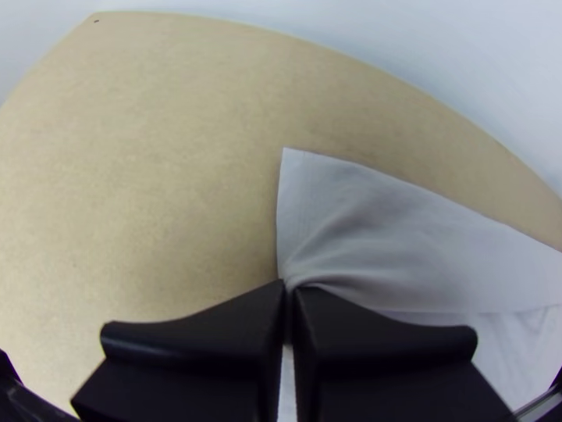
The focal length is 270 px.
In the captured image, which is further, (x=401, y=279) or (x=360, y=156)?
(x=360, y=156)

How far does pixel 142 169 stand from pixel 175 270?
0.063 meters

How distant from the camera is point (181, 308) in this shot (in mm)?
119

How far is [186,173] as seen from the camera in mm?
148

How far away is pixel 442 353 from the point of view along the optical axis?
0.120ft

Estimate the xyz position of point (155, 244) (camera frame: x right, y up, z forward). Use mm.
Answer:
(-64, -17, 127)

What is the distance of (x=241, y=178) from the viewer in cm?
15.6

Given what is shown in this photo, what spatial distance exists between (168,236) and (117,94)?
0.118 meters

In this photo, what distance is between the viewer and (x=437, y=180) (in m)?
0.209

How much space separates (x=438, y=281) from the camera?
160 millimetres

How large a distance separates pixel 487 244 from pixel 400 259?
0.113 meters

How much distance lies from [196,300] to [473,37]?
37.3 centimetres

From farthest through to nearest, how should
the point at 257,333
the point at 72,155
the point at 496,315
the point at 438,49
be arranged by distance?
the point at 438,49, the point at 496,315, the point at 72,155, the point at 257,333

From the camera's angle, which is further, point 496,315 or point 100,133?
point 496,315

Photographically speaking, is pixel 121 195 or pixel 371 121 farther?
pixel 371 121

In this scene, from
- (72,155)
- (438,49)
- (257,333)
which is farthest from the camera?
(438,49)

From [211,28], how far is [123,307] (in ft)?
0.823

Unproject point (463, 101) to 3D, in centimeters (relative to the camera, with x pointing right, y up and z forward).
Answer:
(25.8, 15.8, 29.6)

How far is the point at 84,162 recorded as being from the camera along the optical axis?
0.433 feet

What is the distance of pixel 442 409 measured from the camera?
27mm

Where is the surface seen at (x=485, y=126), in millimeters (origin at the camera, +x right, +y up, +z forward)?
(324, 136, 324)

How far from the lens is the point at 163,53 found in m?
0.186

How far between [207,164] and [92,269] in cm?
8.9
